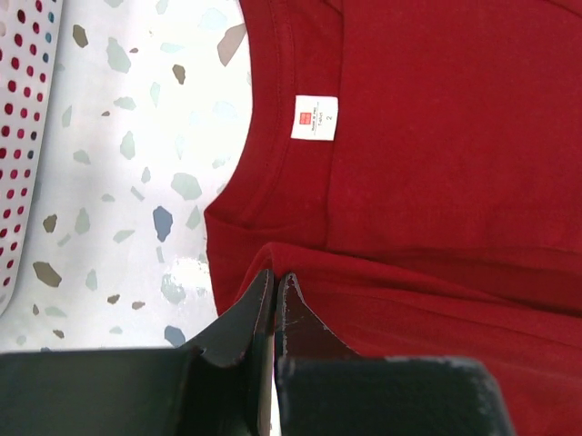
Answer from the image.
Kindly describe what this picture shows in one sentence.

A dark gripper is positioned at a red garment with a small white label, lying on a white speckled surface beside a perforated white object.

Please compute the straight-line distance between the spot at pixel (33, 143) and the small white rectangular label near (315, 116). Reply in plain English.

Just about 163 mm.

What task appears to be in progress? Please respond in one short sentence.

The gripper appears to be handling a garment, possibly to fold it or pick it up.

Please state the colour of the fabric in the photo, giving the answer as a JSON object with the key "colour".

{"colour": "red"}

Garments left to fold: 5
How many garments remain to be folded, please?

5 garments

Can you measure the spot at pixel (514, 341) to the spot at pixel (477, 113)? Reply in plain English.

It comes to 129 mm.

i need the depth for the spot at pixel (262, 164)
Reply in plain English.

Roughly 210 mm.

What's the distance from my viewpoint to the small white rectangular label near (315, 116)? Reply in plain English.

It's about 207 mm away.

